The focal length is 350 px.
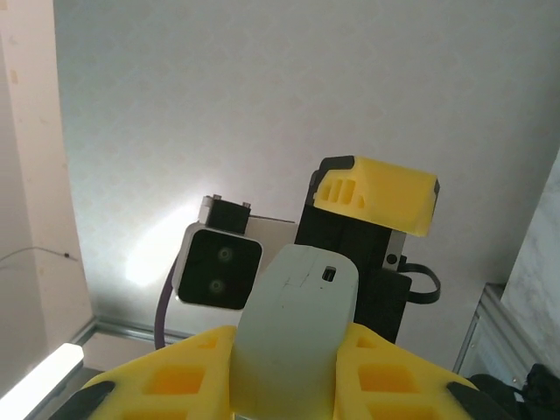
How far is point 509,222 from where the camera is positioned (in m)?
0.678

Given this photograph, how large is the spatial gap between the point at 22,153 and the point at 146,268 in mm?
1028

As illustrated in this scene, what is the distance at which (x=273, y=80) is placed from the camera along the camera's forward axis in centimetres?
64.0

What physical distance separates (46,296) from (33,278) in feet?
0.418

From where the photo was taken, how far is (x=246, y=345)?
0.078 m

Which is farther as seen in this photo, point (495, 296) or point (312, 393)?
point (495, 296)

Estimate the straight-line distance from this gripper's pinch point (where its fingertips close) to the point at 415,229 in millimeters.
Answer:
66

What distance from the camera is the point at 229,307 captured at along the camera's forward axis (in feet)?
0.622

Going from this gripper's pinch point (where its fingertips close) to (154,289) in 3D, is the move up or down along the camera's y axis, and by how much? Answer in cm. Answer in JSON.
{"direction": "down", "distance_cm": 15.0}

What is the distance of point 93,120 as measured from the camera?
0.712m

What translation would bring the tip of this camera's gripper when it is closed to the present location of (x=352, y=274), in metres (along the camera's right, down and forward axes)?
(0.019, -0.019, 0.001)

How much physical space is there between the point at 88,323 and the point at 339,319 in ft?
3.294

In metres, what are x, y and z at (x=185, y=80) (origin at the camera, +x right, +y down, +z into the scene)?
(-0.183, -0.253, 0.661)

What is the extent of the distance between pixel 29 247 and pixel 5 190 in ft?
1.026

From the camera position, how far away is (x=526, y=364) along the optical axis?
1.839 feet

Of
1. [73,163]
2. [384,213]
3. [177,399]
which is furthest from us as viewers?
[73,163]

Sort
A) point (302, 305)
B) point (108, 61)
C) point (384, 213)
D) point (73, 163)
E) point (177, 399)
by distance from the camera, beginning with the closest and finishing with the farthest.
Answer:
1. point (177, 399)
2. point (302, 305)
3. point (384, 213)
4. point (108, 61)
5. point (73, 163)

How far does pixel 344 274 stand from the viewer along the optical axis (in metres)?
0.094

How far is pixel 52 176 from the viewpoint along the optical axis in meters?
1.432

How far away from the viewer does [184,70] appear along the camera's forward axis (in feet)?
2.149

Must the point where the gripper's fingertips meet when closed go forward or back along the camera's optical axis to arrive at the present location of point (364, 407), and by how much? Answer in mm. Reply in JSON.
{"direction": "back", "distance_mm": 37}

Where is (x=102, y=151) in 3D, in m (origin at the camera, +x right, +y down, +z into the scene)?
(-0.378, -0.130, 0.733)

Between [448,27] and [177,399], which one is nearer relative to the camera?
[177,399]

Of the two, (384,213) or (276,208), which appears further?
(276,208)

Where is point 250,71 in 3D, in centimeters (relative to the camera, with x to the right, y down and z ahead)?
(-5.5, -26.3, 64.0)

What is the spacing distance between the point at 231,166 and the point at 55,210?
3.856ft

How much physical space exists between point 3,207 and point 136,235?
3.127 ft
